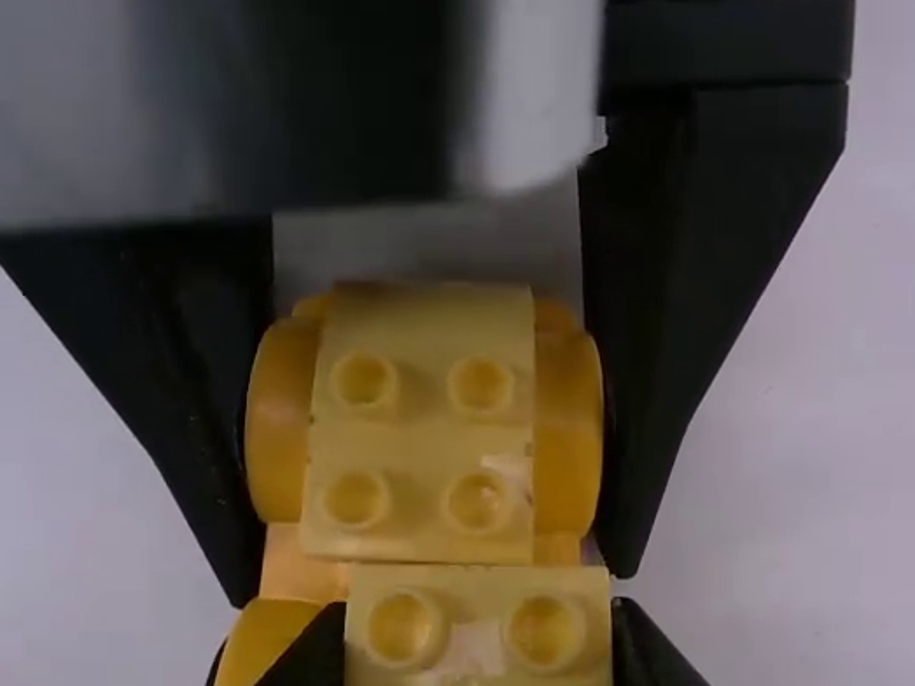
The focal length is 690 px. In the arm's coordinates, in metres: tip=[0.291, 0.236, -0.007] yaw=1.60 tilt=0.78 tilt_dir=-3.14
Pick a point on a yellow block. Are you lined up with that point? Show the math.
Yellow block: at (426, 380)
Spot straight below the gripper: (477, 639)
Error right in the picture ≈ -0.007 m
Error up in the picture ≈ 0.034 m
Picture right, in the arm's axes = (cos(yaw), sin(yaw)) = (cos(1.60), sin(1.60)) = (-0.029, 1.000)
Picture up, in the arm's axes = (-sin(yaw), cos(yaw)) = (-1.000, -0.029)
Move = error right × picture right + error up × picture up = -0.007 × (-0.029, 1.000) + 0.034 × (-1.000, -0.029) = (-0.034, -0.008) m
Goal = tip + move = (0.291, 0.236) + (-0.034, -0.008) = (0.257, 0.228) m
Distance to move = √((-0.034)² + (-0.008)²) = 0.035 m
Lined up (within 0.02 m)? 0.035 ≥ 0.02, so no
